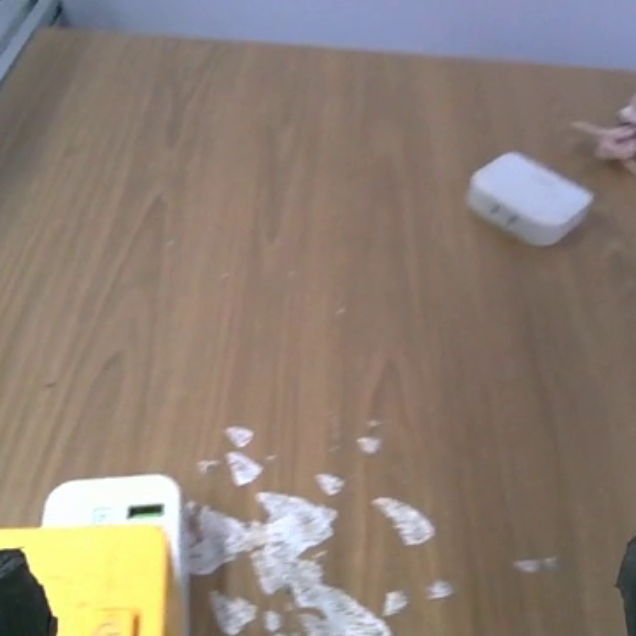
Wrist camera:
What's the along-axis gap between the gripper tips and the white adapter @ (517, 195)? Something like 34.1 centimeters.
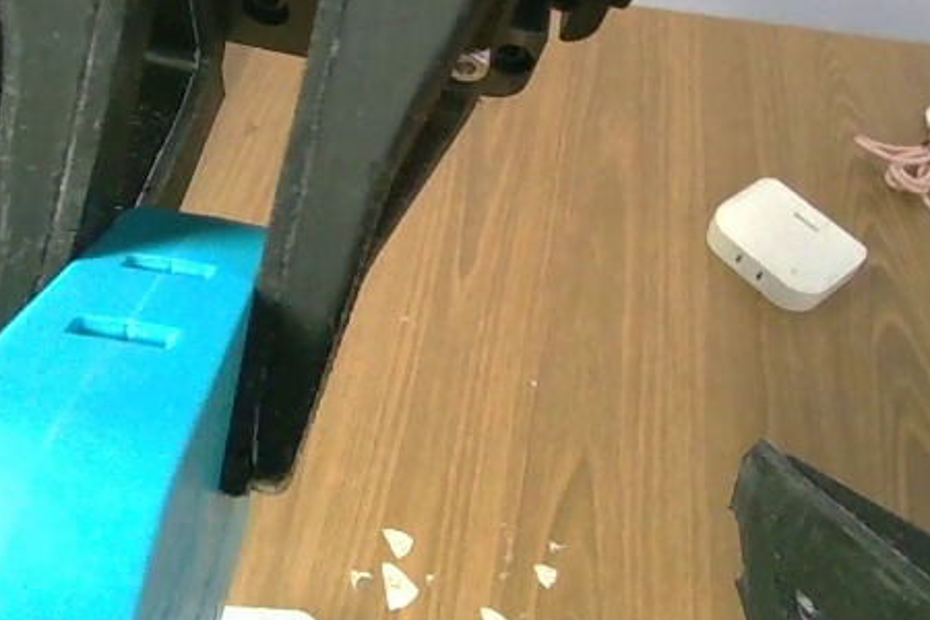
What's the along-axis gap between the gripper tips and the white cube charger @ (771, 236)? Something like 28.4 centimeters.
